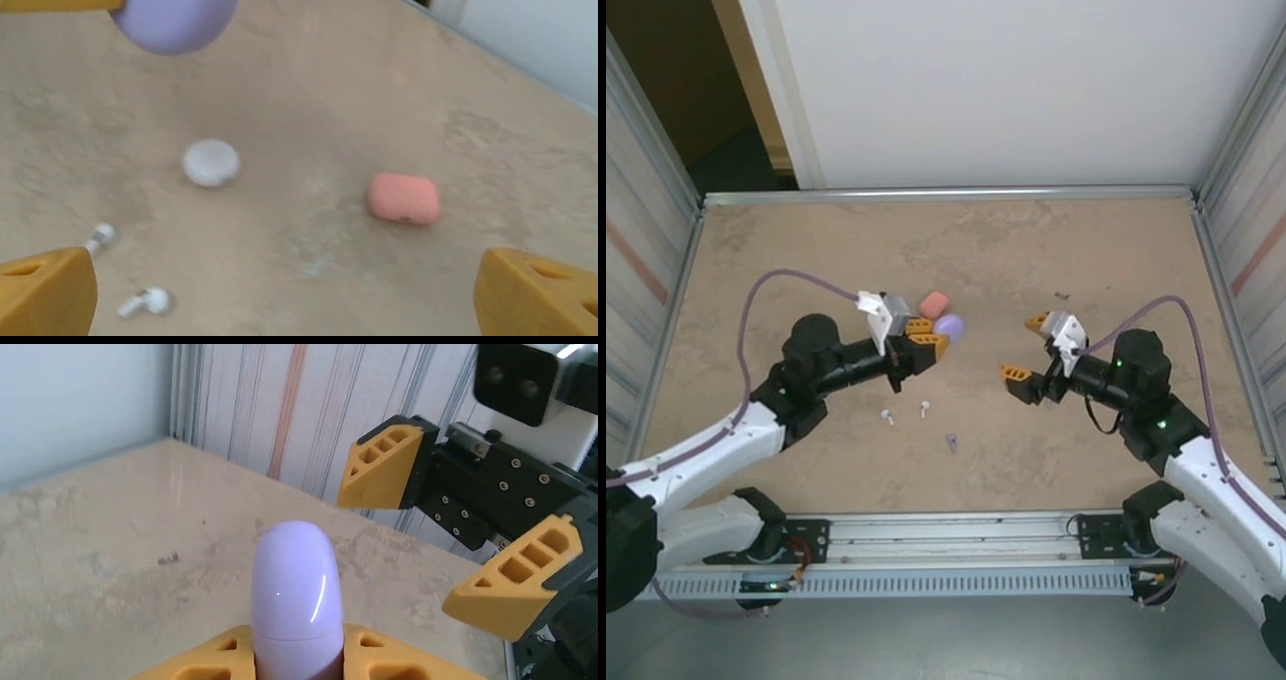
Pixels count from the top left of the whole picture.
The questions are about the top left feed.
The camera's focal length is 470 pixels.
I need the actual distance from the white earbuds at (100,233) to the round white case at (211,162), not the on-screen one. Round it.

about 11 cm

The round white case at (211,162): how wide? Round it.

about 5 cm

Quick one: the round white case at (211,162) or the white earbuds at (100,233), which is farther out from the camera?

the round white case

